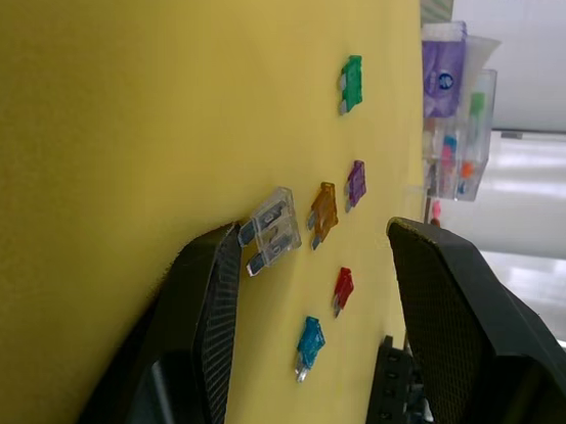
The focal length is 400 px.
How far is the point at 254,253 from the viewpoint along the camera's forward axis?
0.321ft

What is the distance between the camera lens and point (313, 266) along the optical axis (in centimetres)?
13.9

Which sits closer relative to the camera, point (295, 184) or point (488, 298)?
point (488, 298)

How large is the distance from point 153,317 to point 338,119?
105 mm

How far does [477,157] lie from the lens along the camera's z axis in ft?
2.22

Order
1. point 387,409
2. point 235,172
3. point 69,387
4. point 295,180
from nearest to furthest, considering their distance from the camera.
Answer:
point 69,387 < point 235,172 < point 295,180 < point 387,409

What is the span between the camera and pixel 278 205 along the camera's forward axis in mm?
100

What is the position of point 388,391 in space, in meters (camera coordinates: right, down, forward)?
(0.086, 0.147, 0.332)

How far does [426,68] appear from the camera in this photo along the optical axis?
21.53 inches

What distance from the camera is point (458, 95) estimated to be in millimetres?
559

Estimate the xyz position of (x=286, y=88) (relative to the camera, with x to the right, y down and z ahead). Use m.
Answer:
(0.001, -0.032, 0.102)

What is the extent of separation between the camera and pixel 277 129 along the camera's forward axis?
3.94 inches

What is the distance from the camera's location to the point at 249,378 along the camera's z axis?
9.9 centimetres

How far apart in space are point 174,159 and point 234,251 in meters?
0.02

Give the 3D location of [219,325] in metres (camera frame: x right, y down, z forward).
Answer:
(-0.011, 0.020, 0.070)

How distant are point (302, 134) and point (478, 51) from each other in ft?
1.73

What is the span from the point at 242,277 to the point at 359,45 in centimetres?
11.8

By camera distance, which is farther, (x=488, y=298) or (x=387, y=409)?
(x=387, y=409)

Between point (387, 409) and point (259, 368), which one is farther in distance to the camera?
point (387, 409)

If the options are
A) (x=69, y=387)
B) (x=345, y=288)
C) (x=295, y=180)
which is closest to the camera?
(x=69, y=387)

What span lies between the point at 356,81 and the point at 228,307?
0.11m

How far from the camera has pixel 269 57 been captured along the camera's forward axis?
9.2 centimetres
